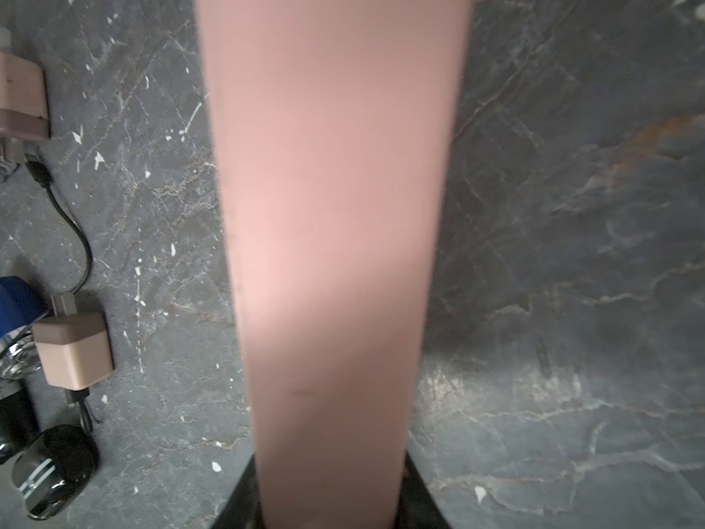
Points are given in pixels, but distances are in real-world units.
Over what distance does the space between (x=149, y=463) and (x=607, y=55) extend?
332 mm

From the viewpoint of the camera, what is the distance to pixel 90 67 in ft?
0.576

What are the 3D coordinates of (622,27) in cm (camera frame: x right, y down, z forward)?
(8.6, -7.0, 10.0)

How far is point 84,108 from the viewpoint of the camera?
0.598 ft

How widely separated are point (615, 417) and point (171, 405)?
240 millimetres

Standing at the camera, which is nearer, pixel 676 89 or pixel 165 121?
pixel 676 89

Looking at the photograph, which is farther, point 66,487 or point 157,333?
point 66,487

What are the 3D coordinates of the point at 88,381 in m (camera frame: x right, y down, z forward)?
(-0.183, 0.076, 0.194)

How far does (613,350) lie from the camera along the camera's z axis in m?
0.113

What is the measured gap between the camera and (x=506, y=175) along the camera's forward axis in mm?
115

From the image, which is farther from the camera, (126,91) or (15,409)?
(15,409)

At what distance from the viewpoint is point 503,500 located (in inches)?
5.28

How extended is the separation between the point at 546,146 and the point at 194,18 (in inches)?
6.84

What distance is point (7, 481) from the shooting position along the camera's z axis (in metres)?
0.309

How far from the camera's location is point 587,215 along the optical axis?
11.0 centimetres

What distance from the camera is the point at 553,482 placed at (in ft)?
0.416

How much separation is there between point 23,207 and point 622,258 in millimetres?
377
